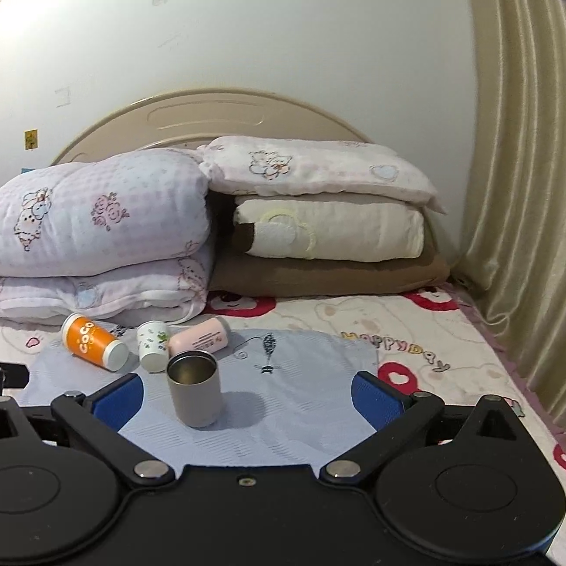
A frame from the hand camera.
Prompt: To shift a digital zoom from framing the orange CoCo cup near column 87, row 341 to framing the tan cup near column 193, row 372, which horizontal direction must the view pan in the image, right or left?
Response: Right.

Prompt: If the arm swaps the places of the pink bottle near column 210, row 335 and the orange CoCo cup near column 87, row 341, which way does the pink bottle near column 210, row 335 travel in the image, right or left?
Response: Left.

